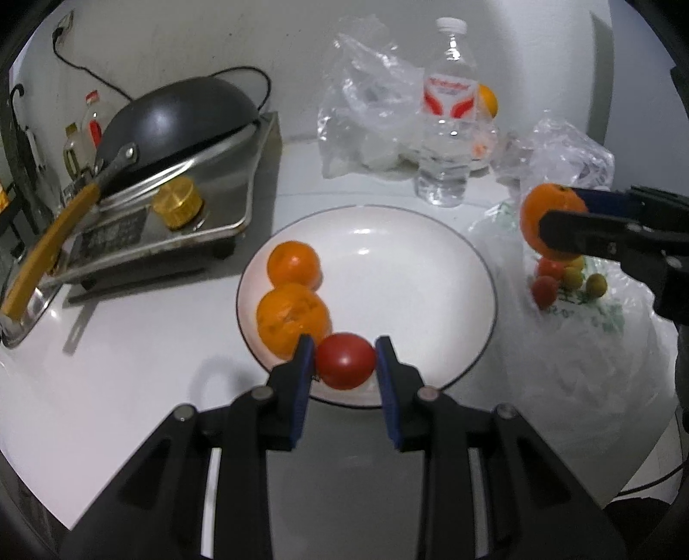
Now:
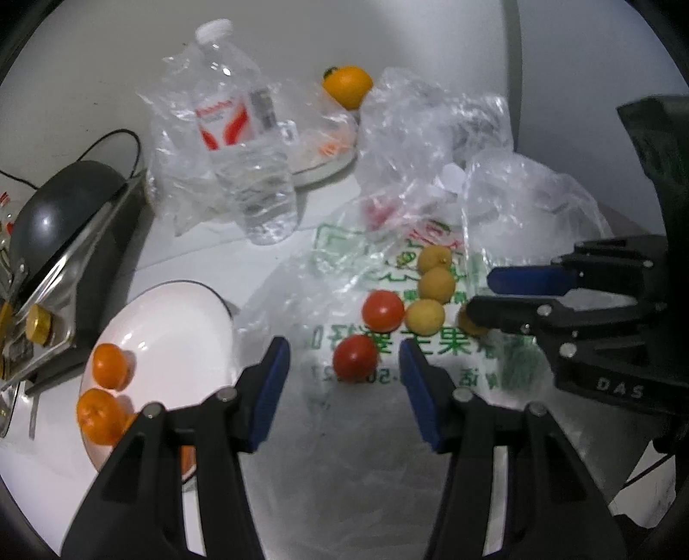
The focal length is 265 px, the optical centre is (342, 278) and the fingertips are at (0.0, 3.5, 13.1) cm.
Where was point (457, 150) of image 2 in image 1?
[580, 180]
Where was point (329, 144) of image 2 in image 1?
[485, 147]
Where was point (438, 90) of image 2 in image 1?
[579, 137]
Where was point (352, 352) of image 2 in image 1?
[545, 286]
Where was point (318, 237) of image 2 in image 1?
[501, 211]
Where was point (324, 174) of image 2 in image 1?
[475, 167]
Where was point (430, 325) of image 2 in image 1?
[577, 283]
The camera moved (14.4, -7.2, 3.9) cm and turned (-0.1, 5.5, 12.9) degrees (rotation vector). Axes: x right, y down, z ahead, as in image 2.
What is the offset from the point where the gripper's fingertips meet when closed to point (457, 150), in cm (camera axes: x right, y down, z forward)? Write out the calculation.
Match in image 1: (580, 180)
Lens distortion: too large to triangulate
Estimated depth ≈ 19.8 cm
Right of the camera ≈ 10.1 cm
Down from the camera ≈ -11.3 cm
From the fingertips = (right, down, depth) - fingertips = (10.1, -11.3, 19.8) - (0.0, 3.5, 13.1) = (10.1, -14.8, 6.7) cm
Between the fingers? no
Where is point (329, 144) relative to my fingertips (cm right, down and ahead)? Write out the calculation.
Match in image 1: (485, 147)
Lens distortion: too large to triangulate
Estimated depth ≈ 29.4 cm
Right of the camera ≈ -1.6 cm
Down from the camera ≈ -16.4 cm
From the fingertips = (right, down, depth) - fingertips = (-1.6, -16.4, 29.4) - (0.0, 3.5, 13.1) = (-1.6, -19.9, 16.3) cm
Between the fingers? no
